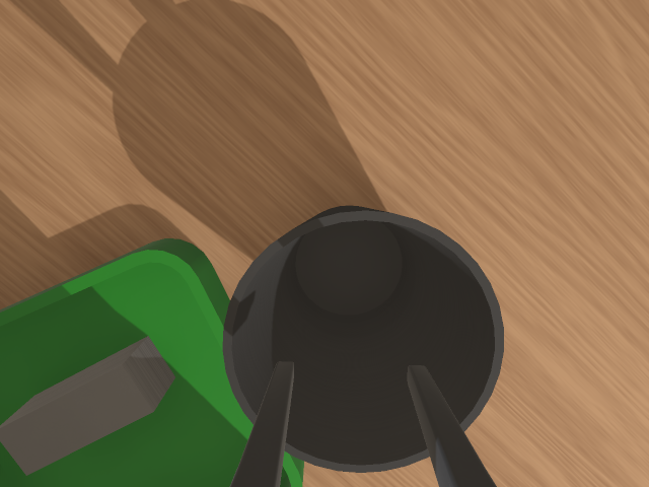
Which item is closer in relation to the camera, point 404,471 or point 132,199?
point 132,199

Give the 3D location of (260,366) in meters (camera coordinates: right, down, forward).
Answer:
(-0.024, 0.046, 0.177)

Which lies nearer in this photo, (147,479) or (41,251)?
(41,251)

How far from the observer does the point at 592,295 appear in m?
0.264

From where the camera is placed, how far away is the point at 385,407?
188mm

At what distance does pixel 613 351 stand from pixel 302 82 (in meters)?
0.228

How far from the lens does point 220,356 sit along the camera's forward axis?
0.270m

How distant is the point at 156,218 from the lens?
0.842 feet

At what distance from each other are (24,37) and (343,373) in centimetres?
22.7

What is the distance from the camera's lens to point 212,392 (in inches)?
10.84

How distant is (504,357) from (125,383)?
205 millimetres

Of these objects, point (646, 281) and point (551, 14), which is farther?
point (646, 281)

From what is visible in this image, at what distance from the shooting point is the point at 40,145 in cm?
24.9

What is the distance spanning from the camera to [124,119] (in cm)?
24.6

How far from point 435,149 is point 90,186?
0.600 feet

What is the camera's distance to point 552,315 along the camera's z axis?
0.876ft

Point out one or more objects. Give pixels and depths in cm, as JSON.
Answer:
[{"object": "tray", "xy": [111, 323], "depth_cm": 26.7}, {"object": "block", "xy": [87, 406], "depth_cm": 23.9}, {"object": "cup", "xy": [363, 335], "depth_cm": 24.2}]

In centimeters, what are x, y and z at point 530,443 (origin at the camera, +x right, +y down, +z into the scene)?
(12.3, 12.0, 28.4)
